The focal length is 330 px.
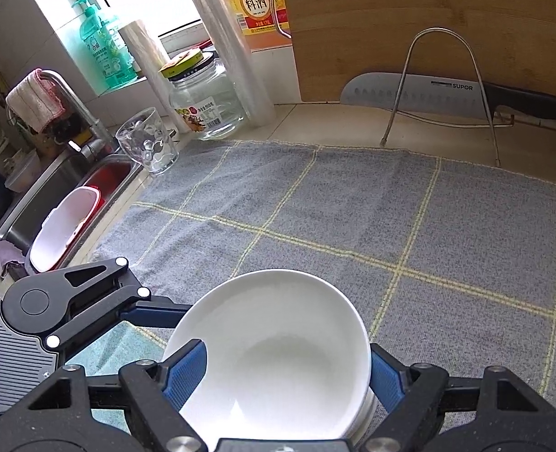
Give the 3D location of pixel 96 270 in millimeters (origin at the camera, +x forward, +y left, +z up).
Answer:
(170, 102, -23)

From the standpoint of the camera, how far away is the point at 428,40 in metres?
0.296

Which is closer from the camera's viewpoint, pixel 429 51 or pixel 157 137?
pixel 429 51

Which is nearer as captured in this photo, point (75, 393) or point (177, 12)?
point (75, 393)

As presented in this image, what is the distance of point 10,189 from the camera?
2.854 ft

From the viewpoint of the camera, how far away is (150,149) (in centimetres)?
50.4

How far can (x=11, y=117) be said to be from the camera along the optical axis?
595 mm

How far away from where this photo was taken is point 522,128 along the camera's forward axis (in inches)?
13.35

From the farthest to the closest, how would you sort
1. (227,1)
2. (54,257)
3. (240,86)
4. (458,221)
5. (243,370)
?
(54,257) → (240,86) → (227,1) → (458,221) → (243,370)

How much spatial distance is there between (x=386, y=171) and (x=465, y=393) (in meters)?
0.310

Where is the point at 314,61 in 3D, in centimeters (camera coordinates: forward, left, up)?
(37.9, -4.3, 20.2)

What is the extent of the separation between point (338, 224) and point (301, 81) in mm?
200

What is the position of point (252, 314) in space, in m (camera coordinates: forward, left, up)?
(0.147, 0.011, -0.039)

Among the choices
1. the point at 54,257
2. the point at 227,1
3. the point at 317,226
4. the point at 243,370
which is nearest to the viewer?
the point at 243,370

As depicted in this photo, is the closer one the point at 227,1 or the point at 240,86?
the point at 227,1

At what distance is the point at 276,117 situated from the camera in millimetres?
525

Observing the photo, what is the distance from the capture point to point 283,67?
1.604ft

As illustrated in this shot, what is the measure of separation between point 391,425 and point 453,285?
217 mm

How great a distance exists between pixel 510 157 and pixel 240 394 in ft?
1.197

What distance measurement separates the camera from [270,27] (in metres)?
0.445

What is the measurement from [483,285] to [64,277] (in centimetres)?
28.8

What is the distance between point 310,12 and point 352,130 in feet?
0.543

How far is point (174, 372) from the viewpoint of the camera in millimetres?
94
